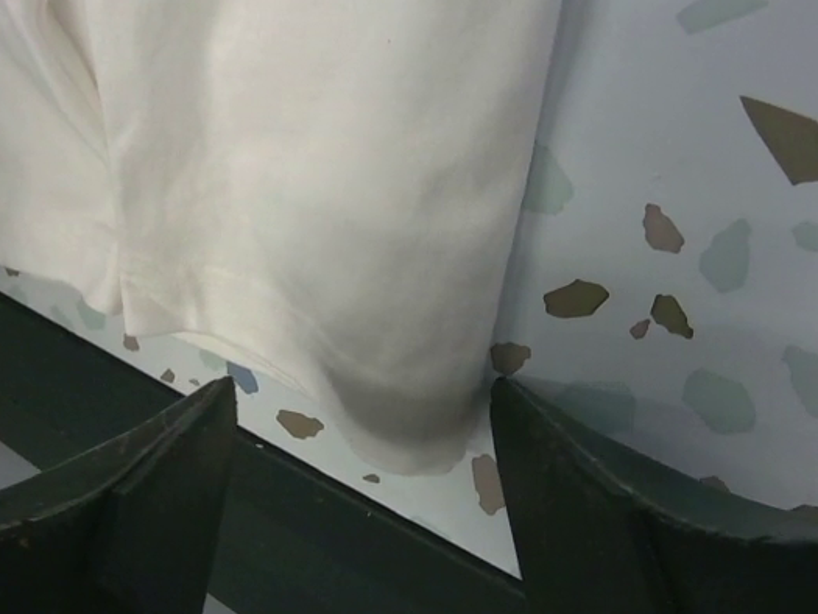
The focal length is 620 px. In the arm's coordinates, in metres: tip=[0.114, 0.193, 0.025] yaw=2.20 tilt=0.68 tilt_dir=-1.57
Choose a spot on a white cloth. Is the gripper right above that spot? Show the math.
White cloth: pixel (282, 178)
Where the gripper would land: (384, 376)
Gap right in the image ~ -0.034 m
Gap up in the image ~ 0.046 m
Image right, in the arm's axes = (cos(yaw), sin(yaw)) = (cos(2.20), sin(2.20)) = (-0.589, 0.808)
Image up, in the arm's axes = (-sin(yaw), cos(yaw)) = (-0.808, -0.589)
Move = gap right * image right + gap up * image up = -0.034 * (-0.589, 0.808) + 0.046 * (-0.808, -0.589) = (-0.017, -0.055) m
New position = tip + move = (0.114, 0.193) + (-0.017, -0.055) = (0.097, 0.138) m
Distance to move = sqrt((-0.017)**2 + (-0.055)**2) = 0.058 m
Lined up (within 0.02 m)? 0.058 >= 0.02, so no
